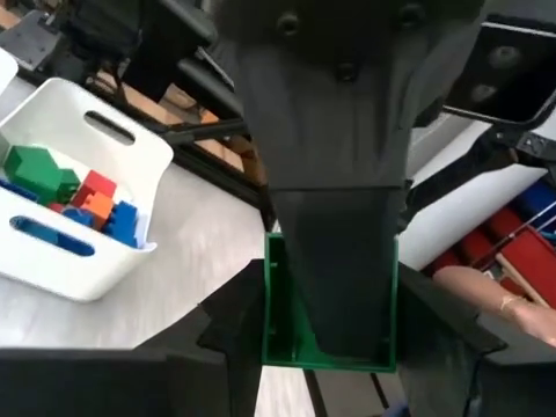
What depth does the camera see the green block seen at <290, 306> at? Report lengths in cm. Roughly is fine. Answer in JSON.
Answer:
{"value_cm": 9}
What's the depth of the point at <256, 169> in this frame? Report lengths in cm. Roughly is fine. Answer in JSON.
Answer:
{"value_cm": 74}
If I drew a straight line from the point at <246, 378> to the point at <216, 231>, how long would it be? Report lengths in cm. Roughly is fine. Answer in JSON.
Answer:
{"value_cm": 47}
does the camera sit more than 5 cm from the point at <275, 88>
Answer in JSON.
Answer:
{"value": true}
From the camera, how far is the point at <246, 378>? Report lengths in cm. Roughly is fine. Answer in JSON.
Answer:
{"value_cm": 7}
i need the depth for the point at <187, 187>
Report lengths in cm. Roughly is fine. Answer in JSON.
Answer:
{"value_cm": 57}
